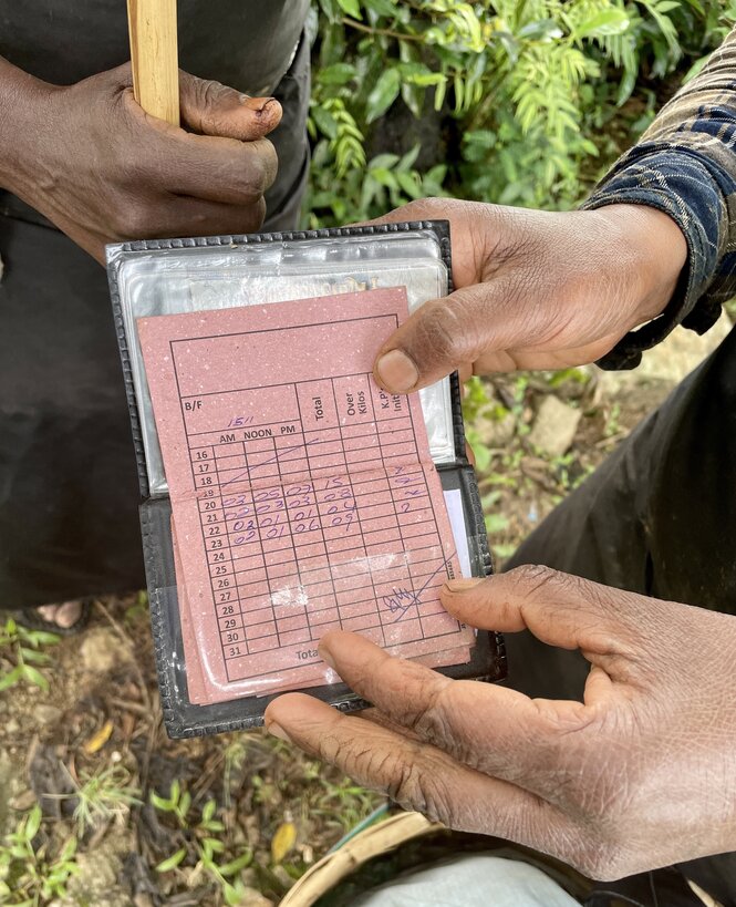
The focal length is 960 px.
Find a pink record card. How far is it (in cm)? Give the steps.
Pixel: (297, 494)
Endpoints: (257, 305), (333, 680)
Size in pixels = √((333 − 257)² + (680 − 305)²) = 383 px
Physical size ≈ 14.6 cm
Distance = focal length × physical size / size in pixels = 960 × 14.6 / 383 = 36.6 cm
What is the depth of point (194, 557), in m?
0.359
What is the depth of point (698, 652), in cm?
32.3
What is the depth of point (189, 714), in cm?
35.9
